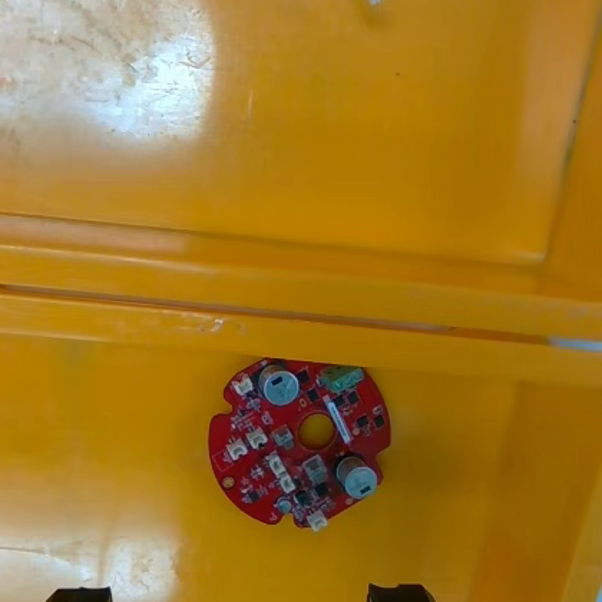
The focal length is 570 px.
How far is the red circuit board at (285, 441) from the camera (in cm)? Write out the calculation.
Real span ≈ 8.7 cm
Edges: (210, 433), (378, 453)
Span in pixels = √((378 − 210)² + (453 − 433)²) = 169 px
Distance from the camera = focal length × real span / span in pixels = 570 × 8.7 / 169 = 29.3 cm
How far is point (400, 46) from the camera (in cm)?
24.1
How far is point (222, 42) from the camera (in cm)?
23.9
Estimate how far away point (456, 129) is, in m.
0.251
